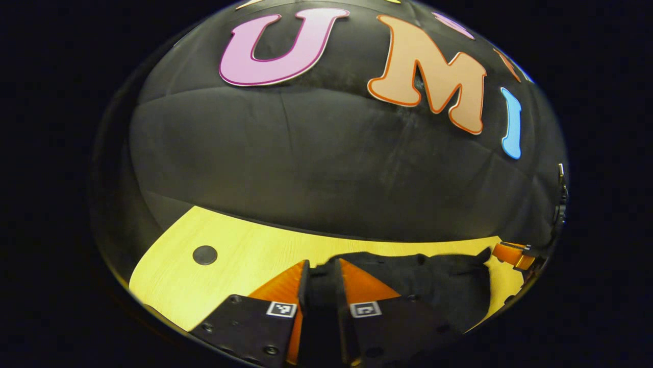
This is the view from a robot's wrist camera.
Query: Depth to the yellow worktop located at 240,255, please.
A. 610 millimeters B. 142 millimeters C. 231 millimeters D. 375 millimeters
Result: C.
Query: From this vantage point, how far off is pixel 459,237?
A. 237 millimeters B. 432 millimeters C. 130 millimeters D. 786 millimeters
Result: B.
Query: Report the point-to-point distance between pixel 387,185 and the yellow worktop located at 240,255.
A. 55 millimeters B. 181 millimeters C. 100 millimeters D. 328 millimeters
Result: D.
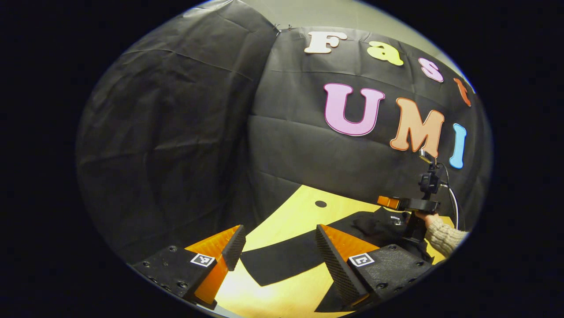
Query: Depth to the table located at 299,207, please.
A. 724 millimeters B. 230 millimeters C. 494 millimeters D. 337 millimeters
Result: C.
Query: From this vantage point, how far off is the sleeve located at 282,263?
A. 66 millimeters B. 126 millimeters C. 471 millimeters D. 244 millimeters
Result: D.
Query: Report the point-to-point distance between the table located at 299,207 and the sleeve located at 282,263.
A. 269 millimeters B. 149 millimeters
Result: A.
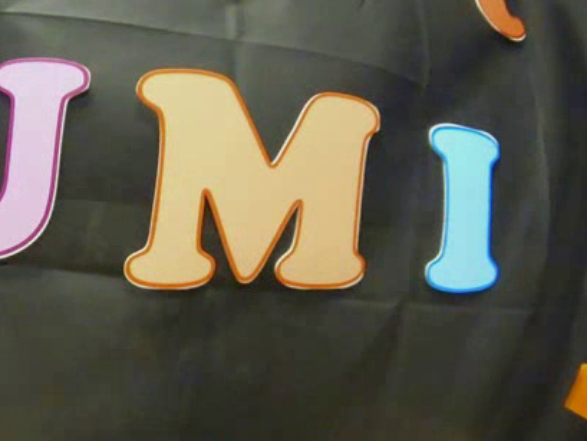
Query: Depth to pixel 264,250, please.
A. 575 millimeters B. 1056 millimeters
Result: A.
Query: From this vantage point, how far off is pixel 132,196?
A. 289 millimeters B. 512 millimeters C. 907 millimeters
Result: B.
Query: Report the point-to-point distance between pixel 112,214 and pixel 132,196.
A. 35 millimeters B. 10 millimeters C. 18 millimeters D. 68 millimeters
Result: A.
